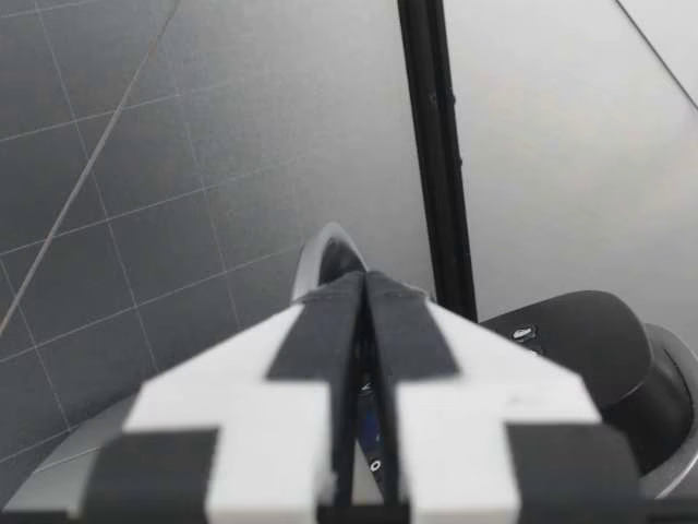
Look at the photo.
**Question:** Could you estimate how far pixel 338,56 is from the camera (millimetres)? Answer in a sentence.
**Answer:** Pixel 338,56 sits 384 millimetres from the camera.

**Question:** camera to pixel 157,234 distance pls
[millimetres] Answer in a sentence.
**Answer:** Pixel 157,234 appears at a camera distance of 355 millimetres.

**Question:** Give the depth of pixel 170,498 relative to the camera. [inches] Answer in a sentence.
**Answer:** Relative to the camera, pixel 170,498 sits at a depth of 2.1 inches.

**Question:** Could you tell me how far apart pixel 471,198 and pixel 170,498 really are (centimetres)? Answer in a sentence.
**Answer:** From pixel 471,198 to pixel 170,498 it is 41.5 centimetres.

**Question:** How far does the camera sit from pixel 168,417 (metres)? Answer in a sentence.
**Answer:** The range from the camera to pixel 168,417 is 0.063 metres.

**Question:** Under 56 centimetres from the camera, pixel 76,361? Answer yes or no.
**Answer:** Yes.

